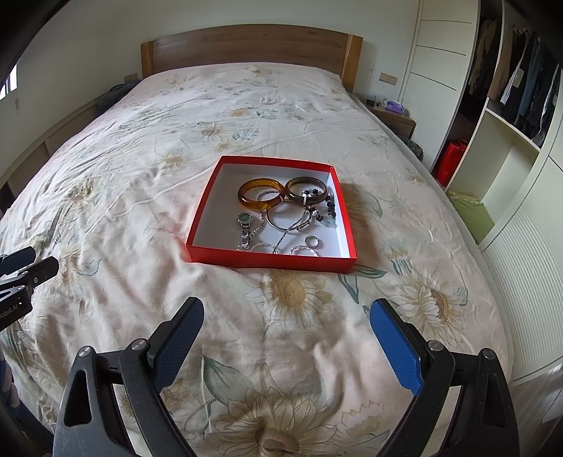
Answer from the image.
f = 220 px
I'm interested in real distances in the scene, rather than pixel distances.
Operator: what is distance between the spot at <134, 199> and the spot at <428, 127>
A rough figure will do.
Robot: Straight line: 179 cm.
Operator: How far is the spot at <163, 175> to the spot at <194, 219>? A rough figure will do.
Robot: Around 21 cm, point to point.
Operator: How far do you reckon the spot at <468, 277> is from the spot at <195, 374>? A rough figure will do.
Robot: ~41 cm
